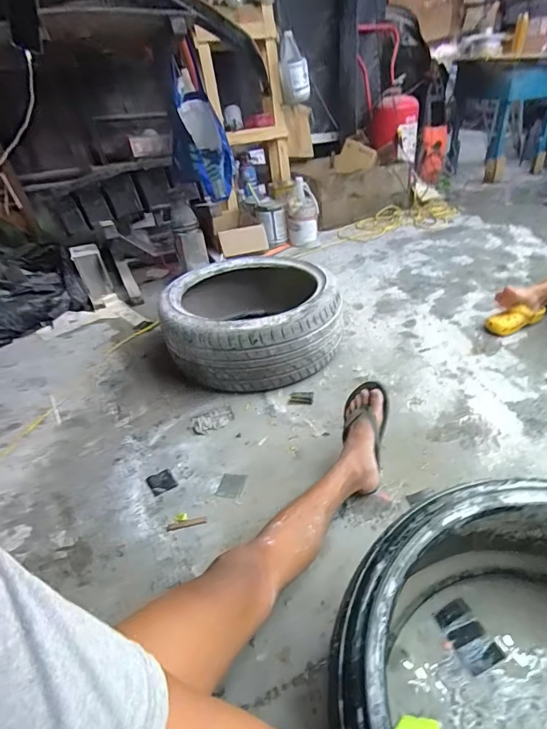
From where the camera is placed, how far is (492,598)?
0.66 m

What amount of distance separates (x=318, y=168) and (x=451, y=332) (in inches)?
65.17

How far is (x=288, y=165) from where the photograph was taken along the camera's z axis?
105.56 inches

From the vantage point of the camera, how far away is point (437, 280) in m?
1.85

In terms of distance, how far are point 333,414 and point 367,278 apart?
1.00m

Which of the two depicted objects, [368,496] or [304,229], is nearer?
[368,496]

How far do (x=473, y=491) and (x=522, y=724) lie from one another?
14.03 inches

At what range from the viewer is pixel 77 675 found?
7.88 inches

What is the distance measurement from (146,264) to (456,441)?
1823 millimetres

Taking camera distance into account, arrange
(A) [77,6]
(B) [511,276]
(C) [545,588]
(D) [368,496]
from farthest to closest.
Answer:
(B) [511,276], (A) [77,6], (D) [368,496], (C) [545,588]

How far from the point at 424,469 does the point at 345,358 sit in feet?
1.79

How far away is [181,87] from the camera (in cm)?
199.3

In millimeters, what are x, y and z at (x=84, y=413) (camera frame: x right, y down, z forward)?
(-556, 166, 1318)

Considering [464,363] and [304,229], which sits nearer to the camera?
[464,363]

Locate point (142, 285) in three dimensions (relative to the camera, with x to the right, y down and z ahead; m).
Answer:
(-0.612, -0.347, 2.191)

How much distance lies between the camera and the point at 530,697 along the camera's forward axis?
52.3cm

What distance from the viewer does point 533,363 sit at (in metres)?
1.24

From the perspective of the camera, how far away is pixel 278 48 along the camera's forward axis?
233.6 cm

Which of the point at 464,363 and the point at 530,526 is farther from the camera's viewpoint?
the point at 464,363

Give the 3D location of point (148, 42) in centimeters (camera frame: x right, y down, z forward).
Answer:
(-46.8, -125.1, 196.6)

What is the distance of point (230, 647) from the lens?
0.49 m

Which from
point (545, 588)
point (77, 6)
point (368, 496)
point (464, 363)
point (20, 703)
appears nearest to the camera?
point (20, 703)

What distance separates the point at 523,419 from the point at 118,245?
6.455 ft
